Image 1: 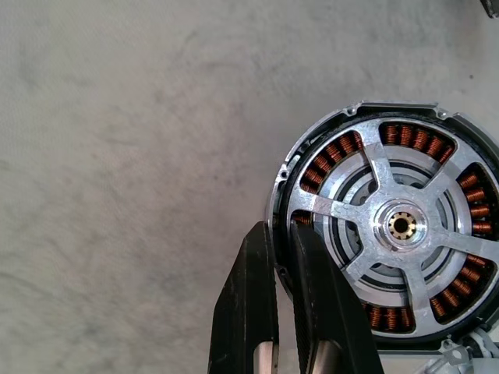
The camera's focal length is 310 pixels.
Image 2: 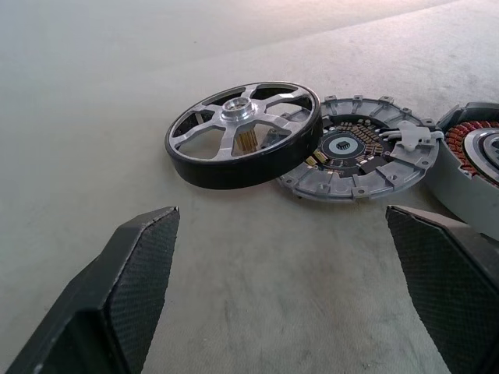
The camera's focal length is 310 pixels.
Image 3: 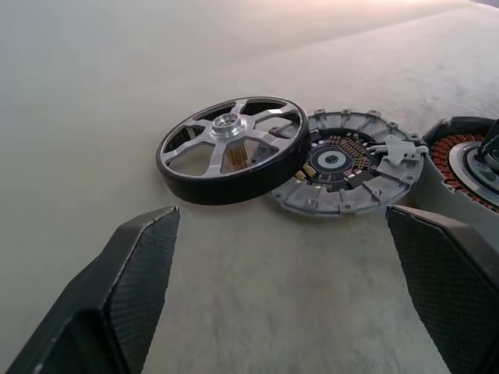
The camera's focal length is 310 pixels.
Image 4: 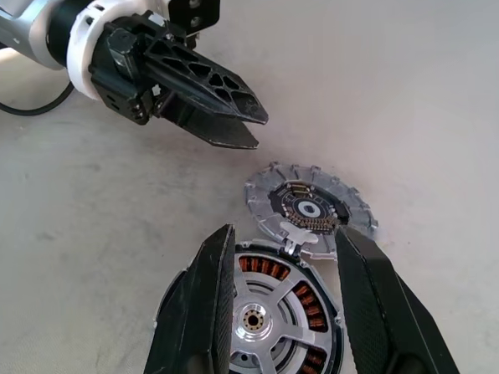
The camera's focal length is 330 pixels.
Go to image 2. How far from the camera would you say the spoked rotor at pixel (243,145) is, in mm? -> 172 mm.
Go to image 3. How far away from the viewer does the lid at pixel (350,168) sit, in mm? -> I'd say 174 mm.
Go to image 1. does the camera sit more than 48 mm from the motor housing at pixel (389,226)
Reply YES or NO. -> YES
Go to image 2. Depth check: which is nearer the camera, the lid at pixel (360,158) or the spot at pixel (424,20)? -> The lid at pixel (360,158), I think.
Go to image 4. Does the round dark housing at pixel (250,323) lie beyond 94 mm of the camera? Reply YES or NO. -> YES
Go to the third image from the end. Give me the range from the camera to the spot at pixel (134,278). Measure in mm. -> Around 66 mm.
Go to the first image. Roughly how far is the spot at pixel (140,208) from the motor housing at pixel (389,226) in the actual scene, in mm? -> That's roughly 85 mm.
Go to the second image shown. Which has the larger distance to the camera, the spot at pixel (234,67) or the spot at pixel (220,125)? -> The spot at pixel (234,67), it's more distant.
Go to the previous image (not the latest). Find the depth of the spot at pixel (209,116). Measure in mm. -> 206 mm.
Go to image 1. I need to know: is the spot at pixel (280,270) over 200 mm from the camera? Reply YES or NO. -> NO
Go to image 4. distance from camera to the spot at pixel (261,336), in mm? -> 154 mm.
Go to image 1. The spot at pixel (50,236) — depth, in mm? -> 103 mm from the camera.
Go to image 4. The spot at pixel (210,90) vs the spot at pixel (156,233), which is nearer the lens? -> It's the spot at pixel (210,90).
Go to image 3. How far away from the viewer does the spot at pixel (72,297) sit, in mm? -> The camera is 57 mm from the spot at pixel (72,297).
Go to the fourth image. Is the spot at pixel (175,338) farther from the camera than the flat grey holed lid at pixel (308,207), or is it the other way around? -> It's the flat grey holed lid at pixel (308,207).
